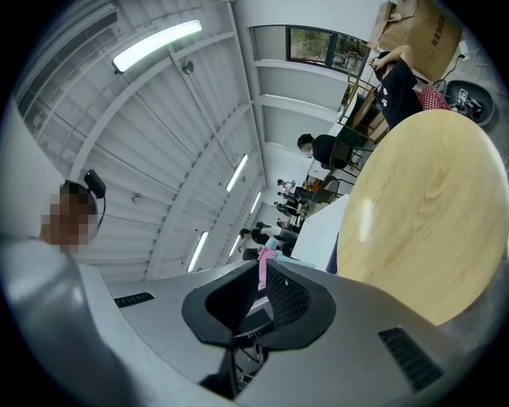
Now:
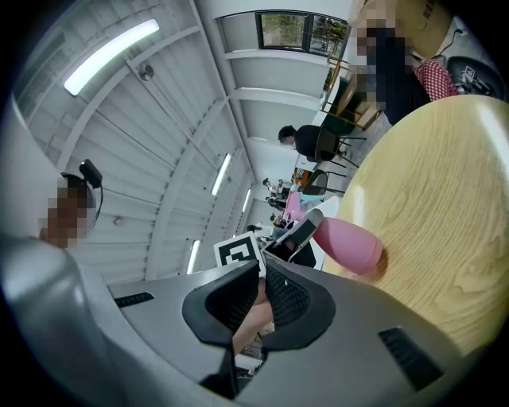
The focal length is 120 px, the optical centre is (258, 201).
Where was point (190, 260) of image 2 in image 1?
[196, 250]
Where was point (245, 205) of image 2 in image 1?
[253, 207]
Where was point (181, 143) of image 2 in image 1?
[206, 138]
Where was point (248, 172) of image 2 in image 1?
[260, 176]
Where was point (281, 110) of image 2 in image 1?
[300, 120]
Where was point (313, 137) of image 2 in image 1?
[329, 146]
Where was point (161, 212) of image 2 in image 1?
[177, 199]
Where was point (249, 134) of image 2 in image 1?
[266, 139]
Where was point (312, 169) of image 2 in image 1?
[325, 177]
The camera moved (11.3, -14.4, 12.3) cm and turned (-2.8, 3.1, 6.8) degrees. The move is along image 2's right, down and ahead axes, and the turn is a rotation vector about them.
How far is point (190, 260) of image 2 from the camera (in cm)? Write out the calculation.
Same point in image 1: (196, 250)
Lens distortion: too large to triangulate
Estimated depth ≈ 240.1 cm
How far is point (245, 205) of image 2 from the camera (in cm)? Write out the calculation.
Same point in image 1: (253, 207)
Lens distortion: small
Corrected for the turn = (253, 207) rotated by (2.8, -3.1, -6.8) degrees = (247, 202)
Shift in y = 202 - 205 = -3 px, too small to triangulate
Estimated depth ≈ 405.5 cm
